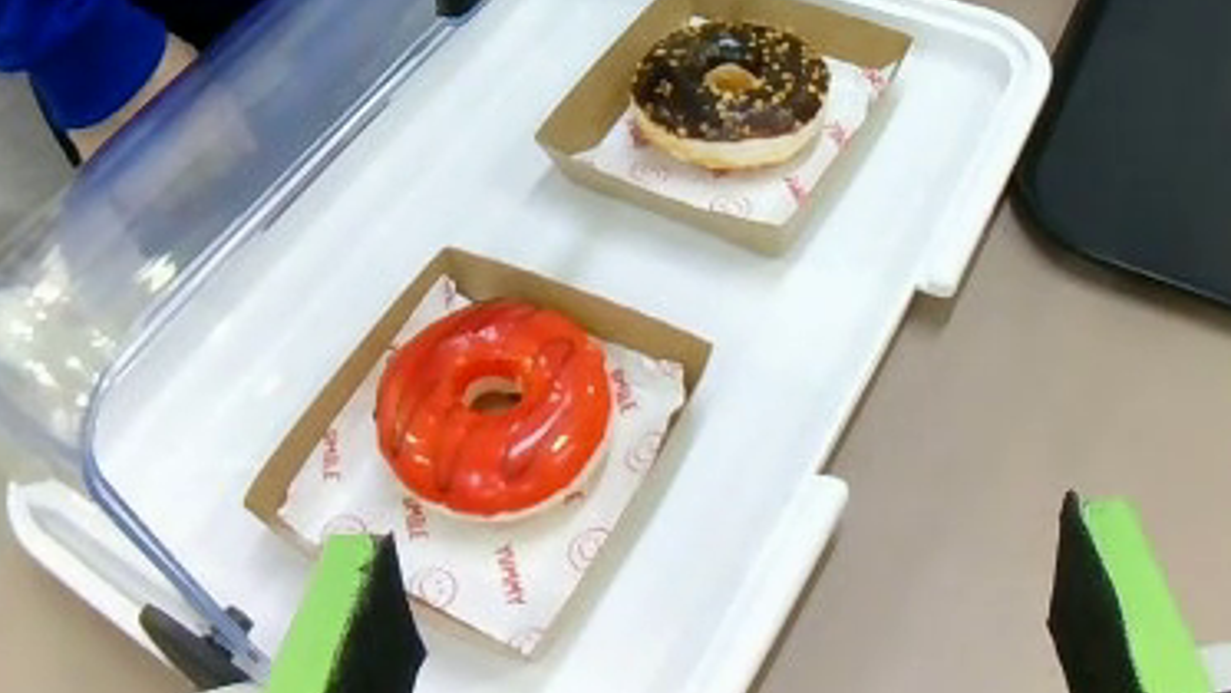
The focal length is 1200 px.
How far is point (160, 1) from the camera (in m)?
0.711
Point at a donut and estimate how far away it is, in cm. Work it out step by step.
Location: (496, 397)
Edge pixels: (377, 410), (608, 410)
Apparent size = 608 - 377 = 231 px
Physical size: about 9.0 cm
Depth = focal length * physical size / apparent size = 1200 * 9.0 / 231 = 46.8 cm
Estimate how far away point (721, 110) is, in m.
0.557
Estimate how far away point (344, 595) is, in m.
0.117
